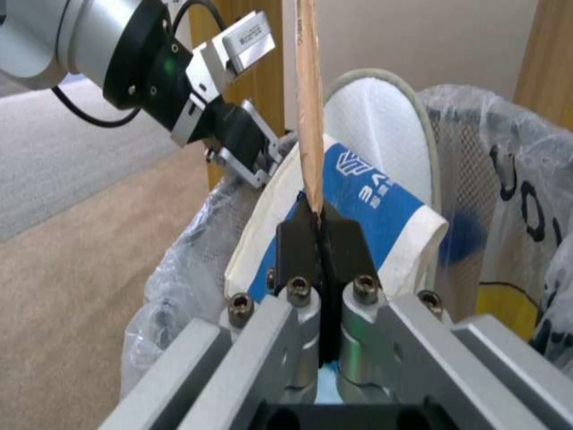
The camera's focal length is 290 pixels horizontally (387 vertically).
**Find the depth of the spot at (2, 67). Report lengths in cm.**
18.7

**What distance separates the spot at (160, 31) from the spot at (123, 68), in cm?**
3.2

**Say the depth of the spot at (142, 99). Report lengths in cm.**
21.5

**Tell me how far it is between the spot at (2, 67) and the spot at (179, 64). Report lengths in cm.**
10.9

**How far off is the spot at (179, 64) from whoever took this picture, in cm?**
21.2

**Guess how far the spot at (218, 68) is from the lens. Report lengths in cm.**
22.1

